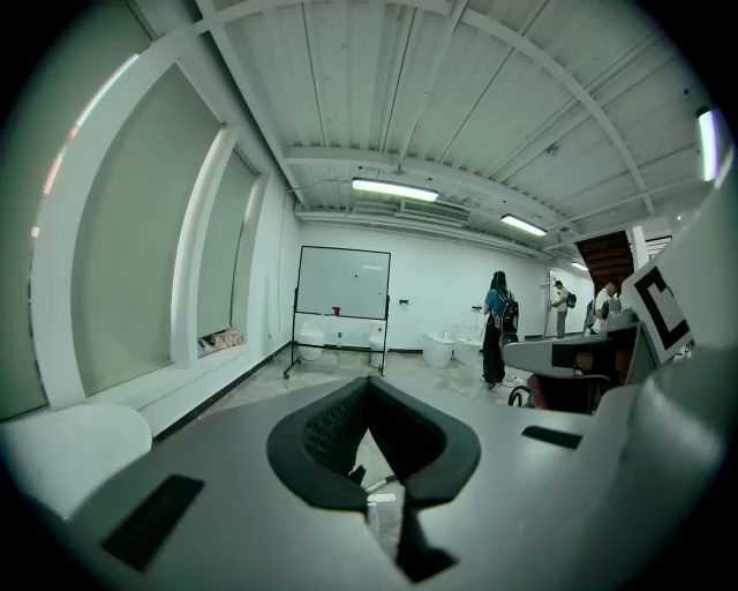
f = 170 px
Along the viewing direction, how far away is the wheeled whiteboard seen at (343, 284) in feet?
Maybe 7.8 feet.
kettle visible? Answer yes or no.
No.
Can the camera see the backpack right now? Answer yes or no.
Yes.
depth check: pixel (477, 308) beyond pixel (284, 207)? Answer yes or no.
Yes.
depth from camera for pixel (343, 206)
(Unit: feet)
Roughly 11.6 feet from the viewpoint.
